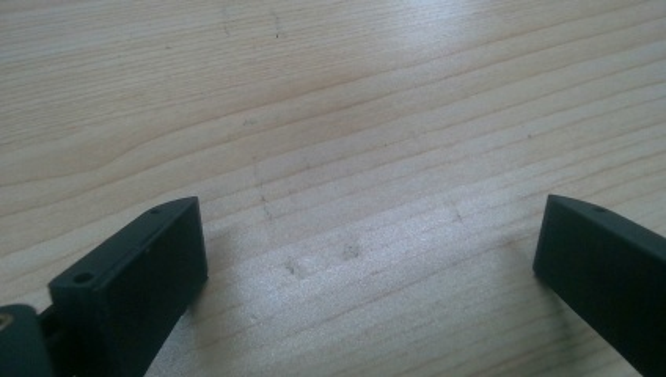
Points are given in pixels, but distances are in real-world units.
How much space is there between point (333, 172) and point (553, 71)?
98mm

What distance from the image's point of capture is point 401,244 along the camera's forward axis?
0.103 meters

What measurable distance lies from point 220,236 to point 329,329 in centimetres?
4.2

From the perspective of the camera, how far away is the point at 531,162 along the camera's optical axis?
0.380 ft

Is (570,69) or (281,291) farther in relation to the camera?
(570,69)

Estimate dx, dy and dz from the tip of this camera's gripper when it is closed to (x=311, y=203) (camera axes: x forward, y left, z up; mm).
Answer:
(-5, 16, 3)

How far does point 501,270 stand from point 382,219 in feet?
0.124

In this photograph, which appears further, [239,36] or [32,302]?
[239,36]

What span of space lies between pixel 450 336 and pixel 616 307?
1.52 inches

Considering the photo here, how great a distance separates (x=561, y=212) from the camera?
79 mm

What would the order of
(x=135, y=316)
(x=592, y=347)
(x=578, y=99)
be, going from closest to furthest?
(x=135, y=316) → (x=592, y=347) → (x=578, y=99)

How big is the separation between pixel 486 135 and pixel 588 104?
44 mm

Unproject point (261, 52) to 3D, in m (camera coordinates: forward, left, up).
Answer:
(0.136, 0.029, 0.054)

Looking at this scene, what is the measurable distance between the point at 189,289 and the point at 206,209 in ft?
0.112

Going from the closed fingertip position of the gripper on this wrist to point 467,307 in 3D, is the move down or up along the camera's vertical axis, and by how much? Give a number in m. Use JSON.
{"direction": "down", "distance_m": 0.026}

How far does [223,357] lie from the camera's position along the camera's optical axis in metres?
0.090

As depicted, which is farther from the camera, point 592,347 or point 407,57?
point 407,57

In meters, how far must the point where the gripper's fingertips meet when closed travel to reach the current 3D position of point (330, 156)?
0.021

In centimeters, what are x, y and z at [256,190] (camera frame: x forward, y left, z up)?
(11.0, 2.5, -0.1)

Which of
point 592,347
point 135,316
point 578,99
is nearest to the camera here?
point 135,316

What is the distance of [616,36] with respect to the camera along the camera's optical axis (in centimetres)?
14.2

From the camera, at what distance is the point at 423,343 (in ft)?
0.300

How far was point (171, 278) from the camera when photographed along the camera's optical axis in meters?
0.072

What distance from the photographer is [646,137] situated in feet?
0.396

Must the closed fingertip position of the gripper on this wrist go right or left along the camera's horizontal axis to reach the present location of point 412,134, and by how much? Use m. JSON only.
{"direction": "right", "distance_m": 0.018}

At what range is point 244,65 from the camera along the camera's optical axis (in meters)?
0.133

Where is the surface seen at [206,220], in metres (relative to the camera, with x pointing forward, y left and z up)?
(0.106, 0.039, -0.010)
